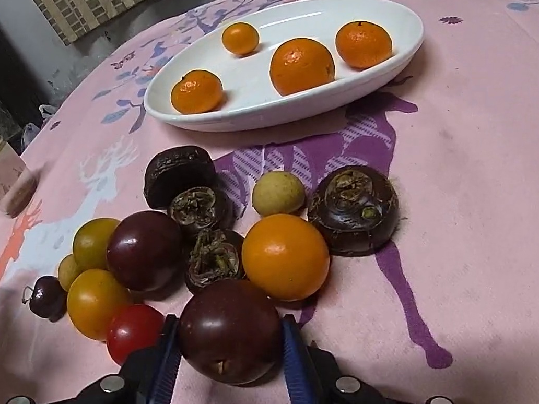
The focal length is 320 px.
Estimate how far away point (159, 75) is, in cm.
29.4
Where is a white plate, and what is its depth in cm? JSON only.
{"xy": [277, 22], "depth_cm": 30.9}
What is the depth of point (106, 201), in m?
0.254
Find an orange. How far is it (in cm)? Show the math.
Location: (285, 258)
Opposite edges: (251, 228), (321, 285)
Size in the image = √((321 − 251)² + (285 − 228)²) = 90 px
True size ≈ 3.5 cm
Depth = focal length × true size ÷ size in the image = 320 × 3.5 ÷ 90 = 12.4 cm
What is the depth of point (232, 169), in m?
0.204
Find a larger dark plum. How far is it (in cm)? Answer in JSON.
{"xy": [230, 326], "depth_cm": 10.3}
